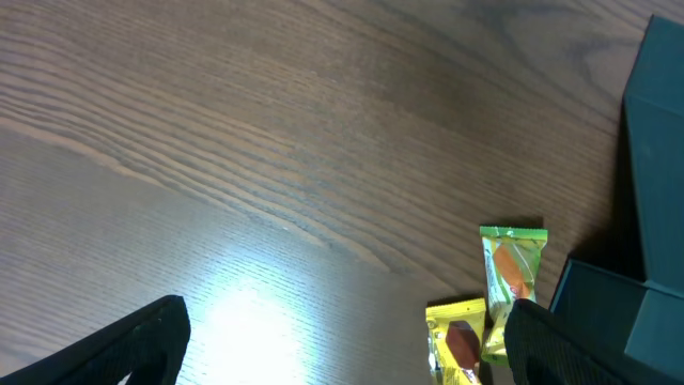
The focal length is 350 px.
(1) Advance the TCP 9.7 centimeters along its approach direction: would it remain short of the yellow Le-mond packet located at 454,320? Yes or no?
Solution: yes
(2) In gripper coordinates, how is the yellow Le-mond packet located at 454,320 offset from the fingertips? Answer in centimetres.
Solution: 9.9 to the right / 16.7 down / 15.8 forward
